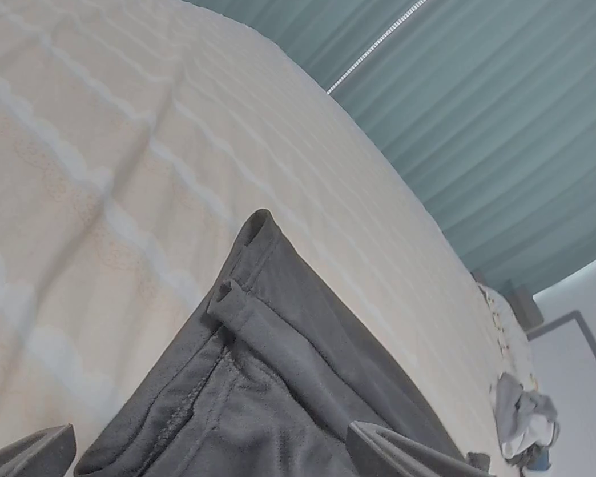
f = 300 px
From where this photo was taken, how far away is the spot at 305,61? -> 1523mm
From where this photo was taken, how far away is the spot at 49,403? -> 72mm
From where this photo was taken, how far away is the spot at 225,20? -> 800mm
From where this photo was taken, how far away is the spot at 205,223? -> 195mm
